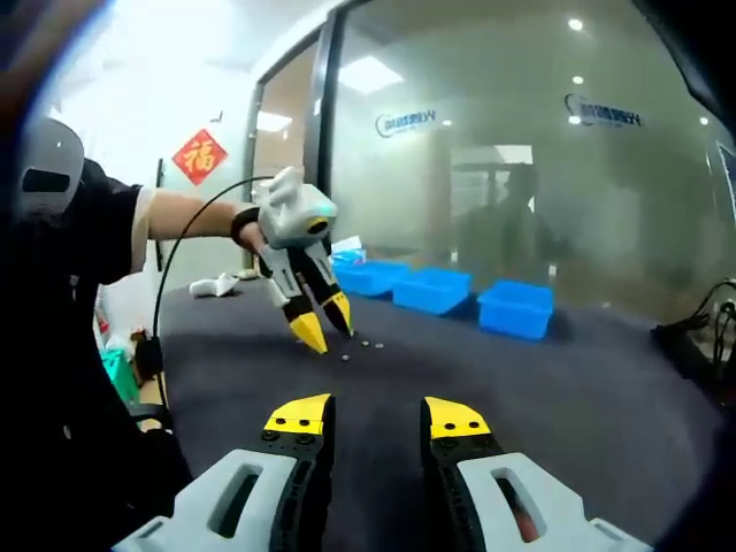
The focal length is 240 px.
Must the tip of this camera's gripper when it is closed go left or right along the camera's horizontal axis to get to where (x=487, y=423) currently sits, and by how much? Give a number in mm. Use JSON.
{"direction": "right", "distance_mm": 78}

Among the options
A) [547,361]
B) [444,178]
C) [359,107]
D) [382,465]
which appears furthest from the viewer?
[359,107]

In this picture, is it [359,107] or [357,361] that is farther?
[359,107]

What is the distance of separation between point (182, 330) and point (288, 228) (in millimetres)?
284

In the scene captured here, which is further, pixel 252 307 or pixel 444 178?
pixel 444 178

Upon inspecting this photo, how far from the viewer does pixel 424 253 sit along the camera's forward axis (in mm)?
753

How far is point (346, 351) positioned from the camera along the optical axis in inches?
11.56

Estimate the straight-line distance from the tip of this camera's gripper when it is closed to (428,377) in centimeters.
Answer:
12.4

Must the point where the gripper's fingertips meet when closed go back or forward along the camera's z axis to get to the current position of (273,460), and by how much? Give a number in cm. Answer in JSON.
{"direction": "back", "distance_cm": 7.6}

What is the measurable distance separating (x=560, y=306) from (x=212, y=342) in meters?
0.685

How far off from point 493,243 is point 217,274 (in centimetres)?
177.0

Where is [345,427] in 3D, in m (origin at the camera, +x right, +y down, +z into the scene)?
(-0.027, 0.114, 0.168)

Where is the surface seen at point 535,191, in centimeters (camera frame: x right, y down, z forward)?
(39.9, -23.6, 49.7)

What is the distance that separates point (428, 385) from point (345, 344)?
129mm

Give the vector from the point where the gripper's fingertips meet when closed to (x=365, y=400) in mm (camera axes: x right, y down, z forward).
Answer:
(-24, 51, 75)

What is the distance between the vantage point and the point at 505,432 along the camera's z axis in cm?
14.9

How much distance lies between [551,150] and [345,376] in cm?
67.7

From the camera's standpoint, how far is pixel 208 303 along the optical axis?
45.0 centimetres

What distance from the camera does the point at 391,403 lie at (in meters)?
0.200

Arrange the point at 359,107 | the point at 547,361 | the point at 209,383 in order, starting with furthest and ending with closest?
the point at 359,107 > the point at 547,361 > the point at 209,383

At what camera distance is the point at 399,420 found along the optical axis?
177mm

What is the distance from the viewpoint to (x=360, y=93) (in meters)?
0.778

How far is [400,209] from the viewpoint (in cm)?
77.8

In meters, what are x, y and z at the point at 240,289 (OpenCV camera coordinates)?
(-0.369, 0.015, 0.576)

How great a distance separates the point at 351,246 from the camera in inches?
32.97

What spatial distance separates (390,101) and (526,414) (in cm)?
95.3
